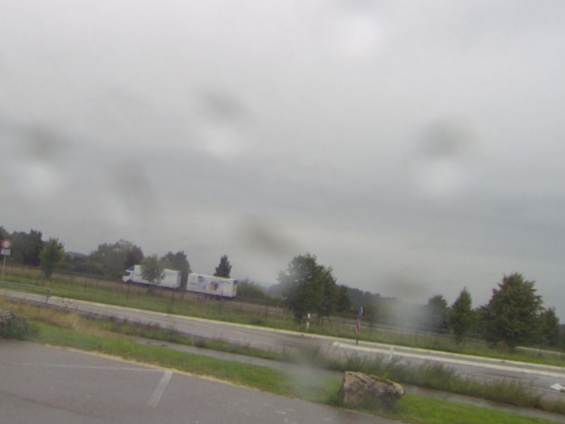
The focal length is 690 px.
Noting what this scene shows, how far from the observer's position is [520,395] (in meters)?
21.9

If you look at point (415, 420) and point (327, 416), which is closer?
point (327, 416)

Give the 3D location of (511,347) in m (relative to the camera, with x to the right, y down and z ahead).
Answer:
(15.84, 9.41, 51.87)

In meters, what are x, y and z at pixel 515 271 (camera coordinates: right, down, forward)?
(16.38, 4.31, 53.36)

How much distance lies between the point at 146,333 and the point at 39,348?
46.9ft

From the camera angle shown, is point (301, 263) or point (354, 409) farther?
point (301, 263)

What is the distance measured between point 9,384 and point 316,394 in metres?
4.66

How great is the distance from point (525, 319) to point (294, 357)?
32894 millimetres

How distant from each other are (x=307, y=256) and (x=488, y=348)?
12277 mm

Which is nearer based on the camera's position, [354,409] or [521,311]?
[354,409]

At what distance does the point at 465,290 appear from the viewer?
66.6m

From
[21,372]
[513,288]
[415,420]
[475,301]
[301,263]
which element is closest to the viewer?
[21,372]

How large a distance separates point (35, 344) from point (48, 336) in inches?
49.5

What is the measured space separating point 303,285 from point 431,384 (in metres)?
22.6

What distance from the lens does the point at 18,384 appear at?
7697mm

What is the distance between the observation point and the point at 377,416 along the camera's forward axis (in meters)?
9.46

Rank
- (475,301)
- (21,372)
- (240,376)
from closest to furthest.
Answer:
(21,372)
(240,376)
(475,301)

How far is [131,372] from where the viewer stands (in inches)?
389

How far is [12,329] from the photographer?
11.5 metres

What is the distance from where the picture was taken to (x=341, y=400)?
976cm

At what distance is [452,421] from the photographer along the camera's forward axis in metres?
9.78

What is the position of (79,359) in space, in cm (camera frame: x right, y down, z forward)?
(-319, 223, 1034)

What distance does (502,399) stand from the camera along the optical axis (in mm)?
21901
